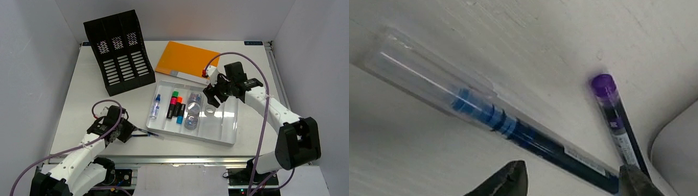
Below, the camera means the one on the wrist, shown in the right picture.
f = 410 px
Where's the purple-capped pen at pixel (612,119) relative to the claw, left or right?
Right.
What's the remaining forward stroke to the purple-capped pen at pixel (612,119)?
33 mm.
